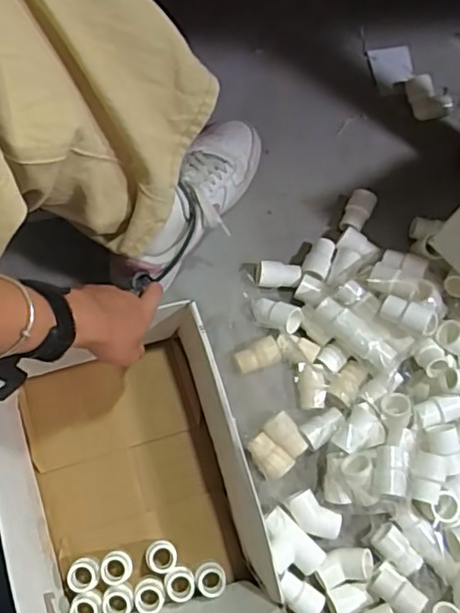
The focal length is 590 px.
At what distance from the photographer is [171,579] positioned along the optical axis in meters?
0.581

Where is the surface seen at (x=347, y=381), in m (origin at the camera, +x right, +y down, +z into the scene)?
(0.132, 0.085, 0.668)

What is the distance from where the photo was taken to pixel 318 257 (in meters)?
0.715

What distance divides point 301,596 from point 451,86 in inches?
26.49

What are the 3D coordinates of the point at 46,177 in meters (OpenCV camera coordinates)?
(-0.132, -0.092, 0.422)

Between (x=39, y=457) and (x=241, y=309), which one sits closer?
(x=39, y=457)

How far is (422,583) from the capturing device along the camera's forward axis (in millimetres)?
603

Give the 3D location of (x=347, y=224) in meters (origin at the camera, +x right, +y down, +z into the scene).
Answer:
(0.141, -0.098, 0.725)

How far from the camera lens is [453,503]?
0.623m

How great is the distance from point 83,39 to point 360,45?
0.505 meters

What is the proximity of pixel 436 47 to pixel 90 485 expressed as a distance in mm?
741

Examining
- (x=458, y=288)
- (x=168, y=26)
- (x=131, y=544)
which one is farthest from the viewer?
(x=458, y=288)

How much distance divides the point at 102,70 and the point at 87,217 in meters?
0.121

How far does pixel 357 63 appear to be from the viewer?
0.828 metres

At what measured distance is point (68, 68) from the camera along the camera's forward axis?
1.386 ft

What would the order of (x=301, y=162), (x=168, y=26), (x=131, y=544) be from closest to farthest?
(x=168, y=26)
(x=131, y=544)
(x=301, y=162)

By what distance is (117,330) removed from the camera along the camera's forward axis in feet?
1.589

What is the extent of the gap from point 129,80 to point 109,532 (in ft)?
1.474

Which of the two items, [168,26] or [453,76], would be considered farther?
[453,76]

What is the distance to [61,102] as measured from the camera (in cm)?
40.8

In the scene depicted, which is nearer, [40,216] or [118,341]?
[118,341]

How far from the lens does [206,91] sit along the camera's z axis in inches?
20.61

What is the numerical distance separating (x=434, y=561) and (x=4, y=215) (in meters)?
0.546
